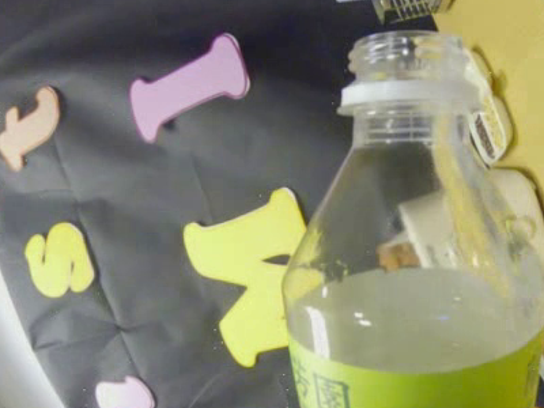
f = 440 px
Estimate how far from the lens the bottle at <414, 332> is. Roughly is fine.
Approx. 73 mm
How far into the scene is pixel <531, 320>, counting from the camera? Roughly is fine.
Approx. 73 mm
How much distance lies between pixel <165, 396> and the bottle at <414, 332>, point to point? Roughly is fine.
Approx. 1119 mm
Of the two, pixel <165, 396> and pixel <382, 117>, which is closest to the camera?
Pixel <382, 117>
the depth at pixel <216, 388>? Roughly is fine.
Approx. 948 mm
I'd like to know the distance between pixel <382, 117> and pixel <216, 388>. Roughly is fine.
Approx. 1011 mm
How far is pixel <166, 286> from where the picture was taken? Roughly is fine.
Approx. 948 mm
